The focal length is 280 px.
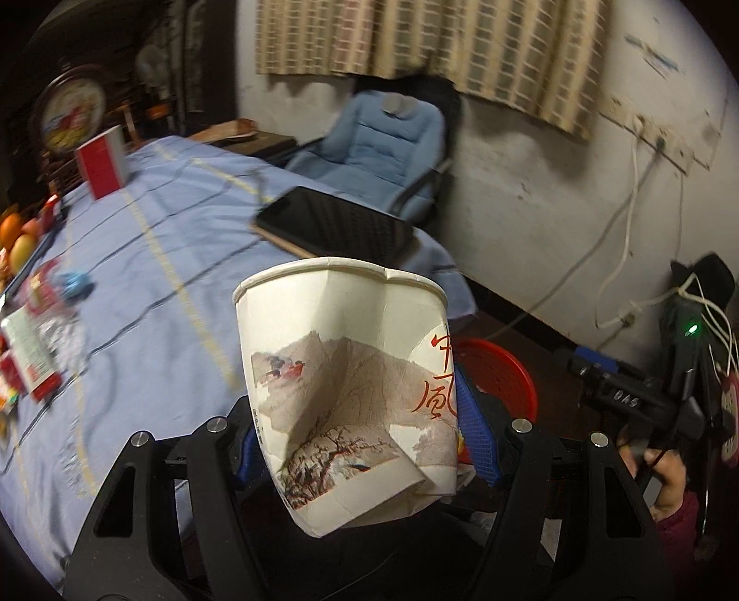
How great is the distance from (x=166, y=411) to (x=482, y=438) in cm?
17.6

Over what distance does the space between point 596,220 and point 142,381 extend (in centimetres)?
102.3

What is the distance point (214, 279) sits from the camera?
218 millimetres

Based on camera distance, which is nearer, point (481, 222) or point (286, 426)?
point (286, 426)

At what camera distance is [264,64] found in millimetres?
923

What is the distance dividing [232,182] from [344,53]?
0.699 metres

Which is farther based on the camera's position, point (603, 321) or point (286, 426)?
point (603, 321)

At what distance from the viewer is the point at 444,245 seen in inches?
43.95

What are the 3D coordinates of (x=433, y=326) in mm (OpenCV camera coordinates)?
(22, 10, 99)

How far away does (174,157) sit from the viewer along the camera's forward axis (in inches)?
17.26

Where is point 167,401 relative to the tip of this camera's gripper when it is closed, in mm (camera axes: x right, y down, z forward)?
(-130, 32, 9)

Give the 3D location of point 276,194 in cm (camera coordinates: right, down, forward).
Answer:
(-10.8, -11.9, 30.3)

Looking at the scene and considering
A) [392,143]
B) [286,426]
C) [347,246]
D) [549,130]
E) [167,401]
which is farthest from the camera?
[392,143]

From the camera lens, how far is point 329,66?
74.6 cm

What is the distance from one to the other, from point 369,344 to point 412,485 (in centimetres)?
4.6

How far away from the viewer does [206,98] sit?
1159 millimetres

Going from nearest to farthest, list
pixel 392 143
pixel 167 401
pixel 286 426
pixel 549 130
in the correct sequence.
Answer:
1. pixel 286 426
2. pixel 167 401
3. pixel 549 130
4. pixel 392 143

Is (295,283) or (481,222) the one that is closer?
(295,283)

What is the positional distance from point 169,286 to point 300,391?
0.216 metres

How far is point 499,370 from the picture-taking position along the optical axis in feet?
1.355

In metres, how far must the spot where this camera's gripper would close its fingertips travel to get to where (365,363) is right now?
0.046

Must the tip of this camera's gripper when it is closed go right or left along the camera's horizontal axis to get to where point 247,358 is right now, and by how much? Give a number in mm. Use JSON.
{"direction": "left", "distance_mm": 38}

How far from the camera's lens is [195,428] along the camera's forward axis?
0.131 m

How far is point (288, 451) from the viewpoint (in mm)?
69

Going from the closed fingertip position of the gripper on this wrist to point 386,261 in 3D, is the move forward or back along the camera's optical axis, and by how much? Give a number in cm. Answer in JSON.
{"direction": "forward", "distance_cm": 8.4}

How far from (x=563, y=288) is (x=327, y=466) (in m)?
1.058

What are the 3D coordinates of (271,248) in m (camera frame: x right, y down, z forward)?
(-0.090, -0.045, 0.248)
